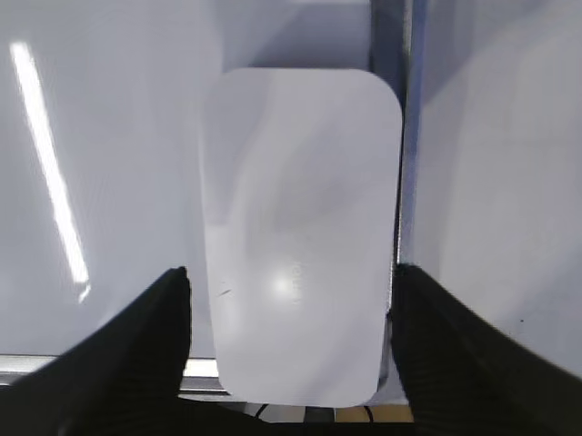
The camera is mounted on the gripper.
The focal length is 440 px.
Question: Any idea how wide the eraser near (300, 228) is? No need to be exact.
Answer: Just about 6 centimetres.

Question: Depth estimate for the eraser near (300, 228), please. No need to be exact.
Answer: Approximately 15 centimetres.

